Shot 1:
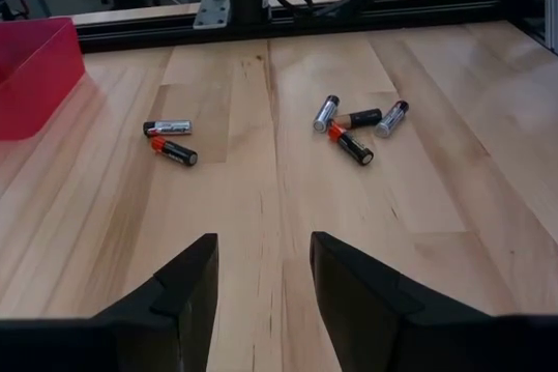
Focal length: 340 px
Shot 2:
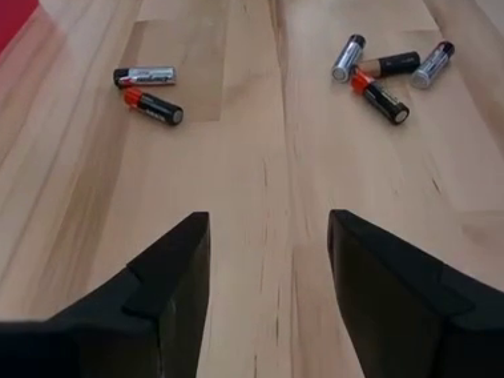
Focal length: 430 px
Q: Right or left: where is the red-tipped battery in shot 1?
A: Left.
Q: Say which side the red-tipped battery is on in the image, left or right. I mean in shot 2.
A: Left.
